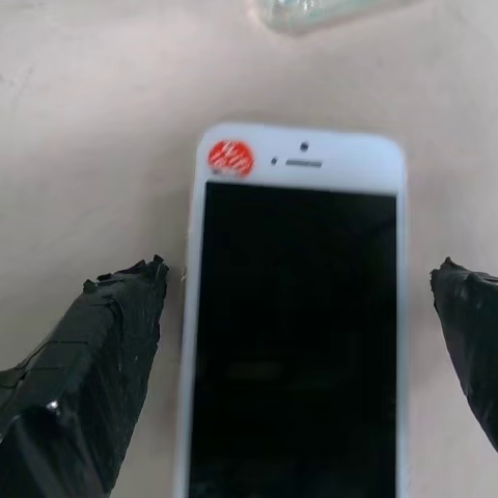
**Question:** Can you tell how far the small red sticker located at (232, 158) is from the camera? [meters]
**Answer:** 0.104 m

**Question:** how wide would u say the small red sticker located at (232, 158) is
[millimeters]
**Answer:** 11 mm

